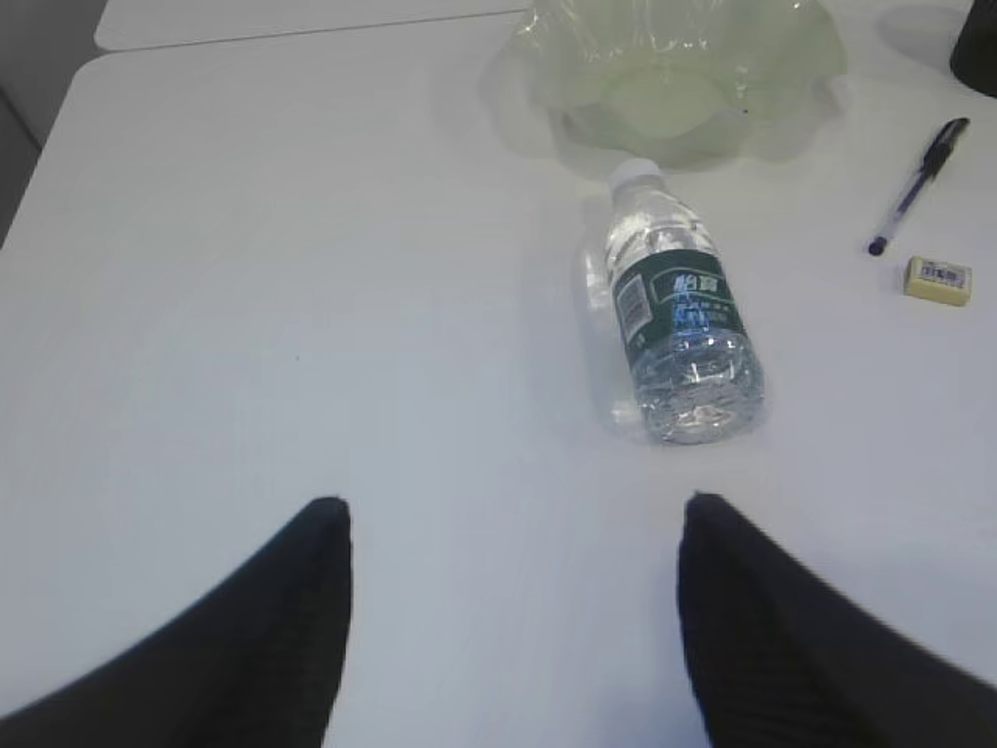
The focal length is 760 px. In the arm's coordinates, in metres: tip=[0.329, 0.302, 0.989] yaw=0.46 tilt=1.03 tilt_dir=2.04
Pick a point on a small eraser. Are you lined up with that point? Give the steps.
Small eraser: at (938, 279)
Where the gripper would land if lowered straight down: below the picture
Gap right in the picture ≈ 0.237 m
Gap up in the picture ≈ 0.250 m
Picture right, in the arm's axes = (cos(yaw), sin(yaw)) = (cos(0.46), sin(0.46)) = (0.896, 0.444)
Picture up, in the arm's axes = (-sin(yaw), cos(yaw)) = (-0.444, 0.896)
Move = gap right × picture right + gap up × picture up = 0.237 × (0.896, 0.444) + 0.250 × (-0.444, 0.896) = (0.101, 0.329) m
New position = tip + move = (0.329, 0.302) + (0.101, 0.329) = (0.430, 0.631) m
Distance to move = √(0.101² + 0.329²) = 0.344 m
Lined up (within 0.02 m)? 0.344 ≥ 0.02, so no
